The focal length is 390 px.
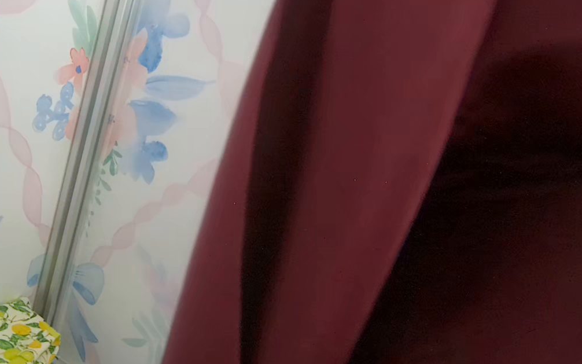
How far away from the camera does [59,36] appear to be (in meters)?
0.43

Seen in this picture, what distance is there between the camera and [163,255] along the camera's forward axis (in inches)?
20.78

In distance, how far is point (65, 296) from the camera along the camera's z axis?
21.50 inches

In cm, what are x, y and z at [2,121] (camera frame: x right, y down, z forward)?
(-33.1, -6.7, 38.2)

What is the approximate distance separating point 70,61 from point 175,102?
14.9 cm

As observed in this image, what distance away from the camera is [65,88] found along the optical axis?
466 millimetres

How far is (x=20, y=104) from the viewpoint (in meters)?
0.40

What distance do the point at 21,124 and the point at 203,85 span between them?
0.783 ft

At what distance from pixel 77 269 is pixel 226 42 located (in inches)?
15.39

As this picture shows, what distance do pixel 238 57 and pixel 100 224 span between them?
0.30 meters

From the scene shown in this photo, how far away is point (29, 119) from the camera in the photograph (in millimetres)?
420

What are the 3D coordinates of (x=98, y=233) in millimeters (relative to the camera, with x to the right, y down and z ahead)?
(-294, 74, 541)

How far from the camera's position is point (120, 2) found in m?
0.49

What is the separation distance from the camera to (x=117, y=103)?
0.53m

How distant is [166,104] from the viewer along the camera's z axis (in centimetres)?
51.9

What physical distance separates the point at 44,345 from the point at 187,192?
0.26m

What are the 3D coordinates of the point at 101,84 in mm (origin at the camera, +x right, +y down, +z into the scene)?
(-263, -130, 499)

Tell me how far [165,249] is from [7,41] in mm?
316
